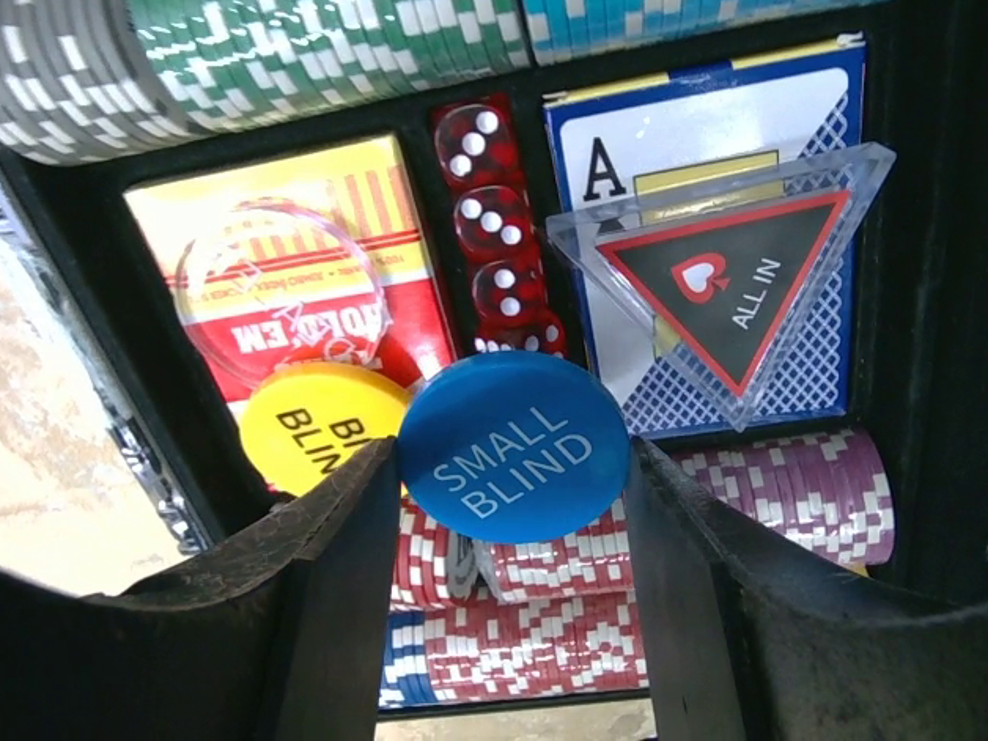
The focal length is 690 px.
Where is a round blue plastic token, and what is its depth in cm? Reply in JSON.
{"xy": [515, 449], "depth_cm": 14.2}
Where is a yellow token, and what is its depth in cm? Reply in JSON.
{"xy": [324, 406], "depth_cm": 17.0}
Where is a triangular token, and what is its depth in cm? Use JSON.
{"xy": [718, 269], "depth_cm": 14.9}
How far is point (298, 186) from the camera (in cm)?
15.3
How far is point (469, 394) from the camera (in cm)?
13.7
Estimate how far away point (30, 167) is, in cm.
14.0
